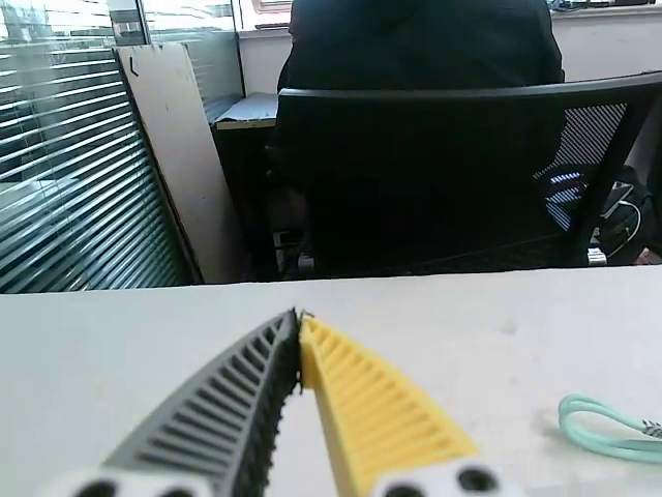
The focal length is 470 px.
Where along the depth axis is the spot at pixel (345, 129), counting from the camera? Roughly 67.0 centimeters
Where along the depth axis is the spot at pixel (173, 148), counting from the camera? Roughly 112.3 centimeters
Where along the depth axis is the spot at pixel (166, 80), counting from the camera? Roughly 111.3 centimeters
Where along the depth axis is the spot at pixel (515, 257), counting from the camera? Roughly 78.2 centimeters
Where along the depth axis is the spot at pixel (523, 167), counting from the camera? Roughly 68.2 centimeters
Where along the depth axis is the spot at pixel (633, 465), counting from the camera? Roughly 28.9 centimeters
